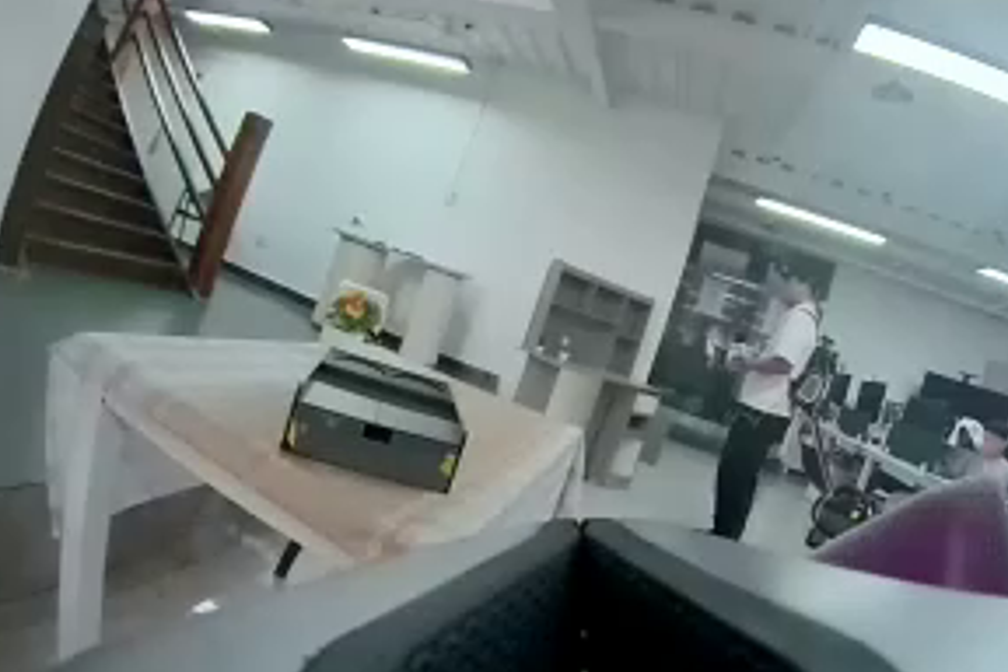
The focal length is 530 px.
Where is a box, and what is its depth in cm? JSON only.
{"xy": [379, 414], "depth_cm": 59.6}
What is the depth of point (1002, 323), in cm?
477.8
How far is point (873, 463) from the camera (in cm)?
366.2
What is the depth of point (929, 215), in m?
4.32
